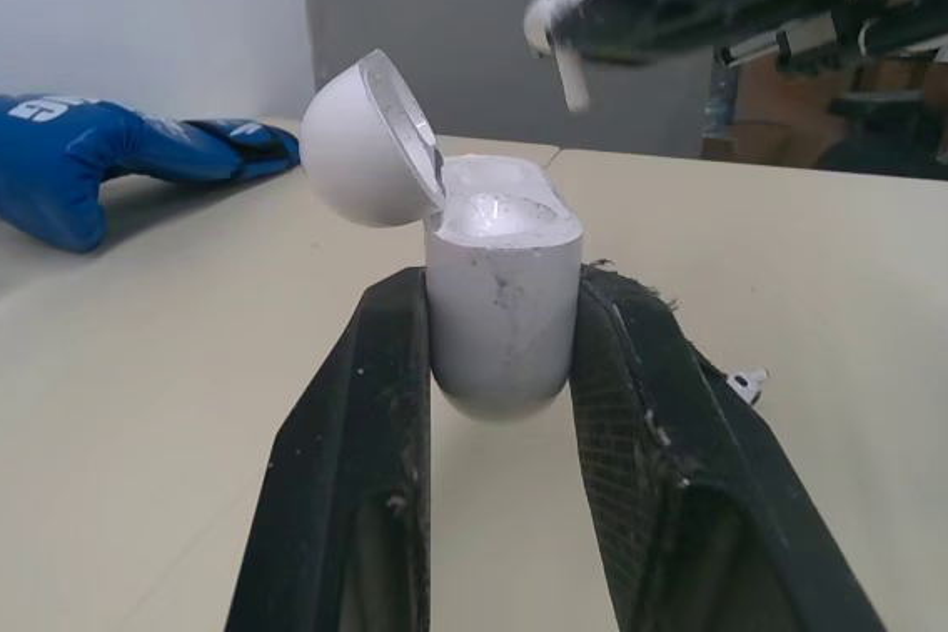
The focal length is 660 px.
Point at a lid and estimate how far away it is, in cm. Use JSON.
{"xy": [368, 142], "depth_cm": 8.7}
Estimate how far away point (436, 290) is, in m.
0.086
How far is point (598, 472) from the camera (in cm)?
7.7
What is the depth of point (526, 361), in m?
0.083
